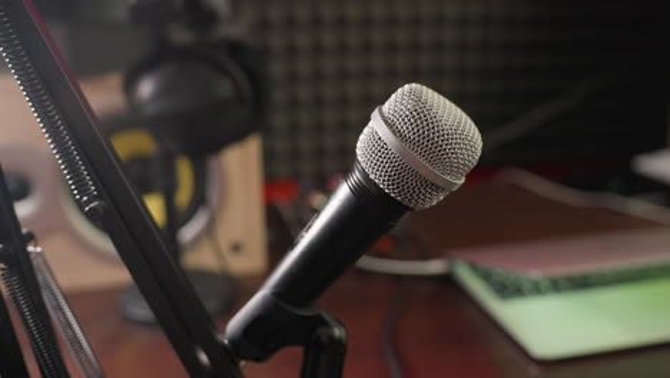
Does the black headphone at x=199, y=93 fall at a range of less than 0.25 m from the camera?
Nope
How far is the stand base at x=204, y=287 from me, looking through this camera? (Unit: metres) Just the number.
0.619
